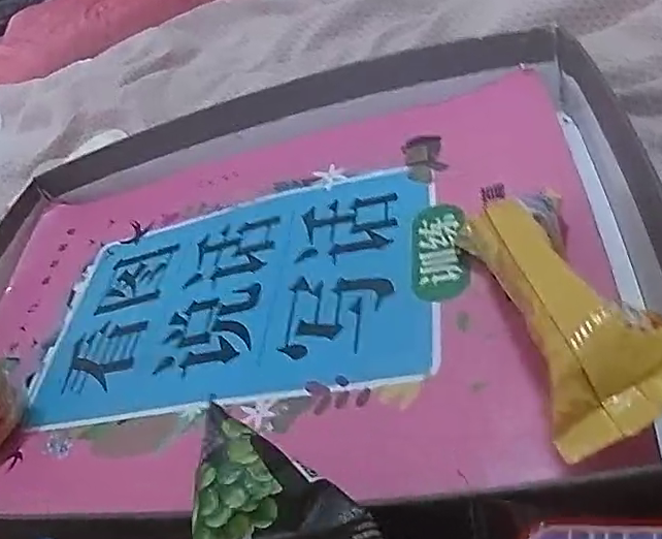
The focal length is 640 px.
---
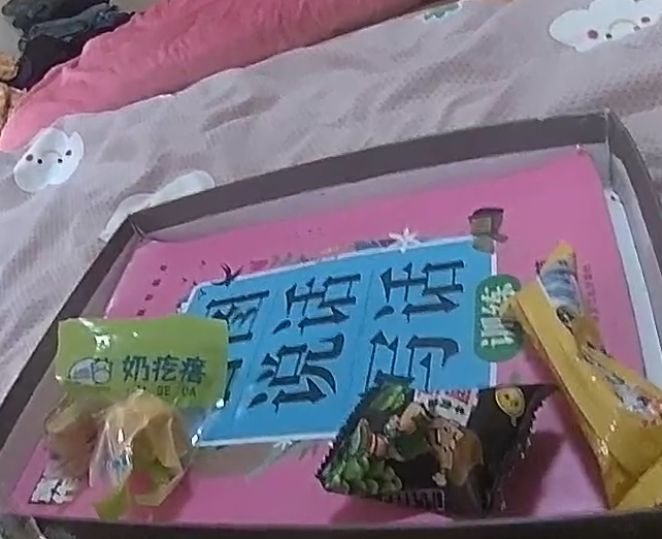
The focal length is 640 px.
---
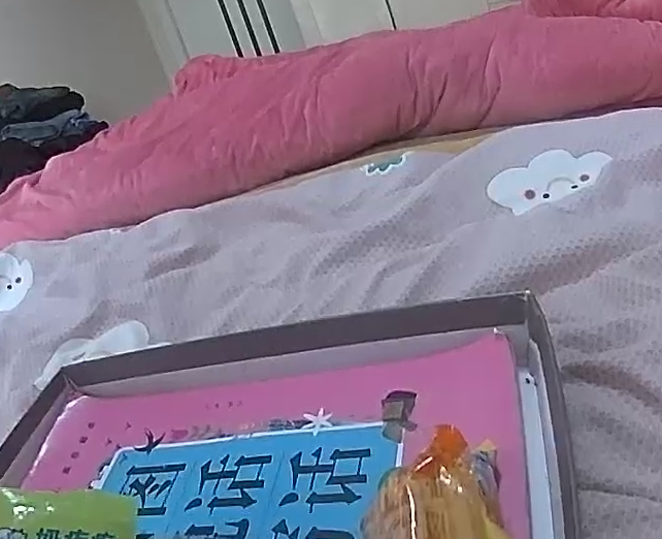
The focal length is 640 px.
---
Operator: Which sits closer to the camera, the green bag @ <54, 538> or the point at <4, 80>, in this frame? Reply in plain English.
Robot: Comparing the green bag @ <54, 538> and the point at <4, 80>, the smaller distance from the camera belongs to the green bag @ <54, 538>.
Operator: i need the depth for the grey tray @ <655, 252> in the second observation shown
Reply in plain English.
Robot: Seen from the camera, the grey tray @ <655, 252> in the second observation shown lies at a depth of 23.0 centimetres.
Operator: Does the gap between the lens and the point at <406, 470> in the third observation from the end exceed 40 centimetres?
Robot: No
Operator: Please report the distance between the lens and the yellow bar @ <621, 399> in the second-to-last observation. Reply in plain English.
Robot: In camera coordinates, the yellow bar @ <621, 399> in the second-to-last observation has a depth of 16.7 centimetres.
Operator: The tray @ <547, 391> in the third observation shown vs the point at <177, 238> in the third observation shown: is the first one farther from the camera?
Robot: No
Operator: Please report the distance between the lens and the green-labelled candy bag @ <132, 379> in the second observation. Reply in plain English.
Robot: From where the picture was taken, the green-labelled candy bag @ <132, 379> in the second observation is about 25.5 centimetres away.
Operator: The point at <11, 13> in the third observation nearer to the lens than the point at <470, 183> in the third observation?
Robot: No
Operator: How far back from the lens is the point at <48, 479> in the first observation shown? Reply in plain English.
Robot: The estimated depth of the point at <48, 479> in the first observation shown from the camera is 19.9 centimetres.
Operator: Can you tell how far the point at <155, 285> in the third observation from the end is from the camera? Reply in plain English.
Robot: From the lens, the point at <155, 285> in the third observation from the end is about 26.6 centimetres away.
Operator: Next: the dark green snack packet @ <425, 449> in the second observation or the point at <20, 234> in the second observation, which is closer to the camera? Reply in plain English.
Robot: In the comparison between the dark green snack packet @ <425, 449> in the second observation and the point at <20, 234> in the second observation, the closer to the camera is the dark green snack packet @ <425, 449> in the second observation.
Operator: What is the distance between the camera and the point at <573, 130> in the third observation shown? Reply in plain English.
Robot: The z-distance from the camera to the point at <573, 130> in the third observation shown is 49.8 centimetres.
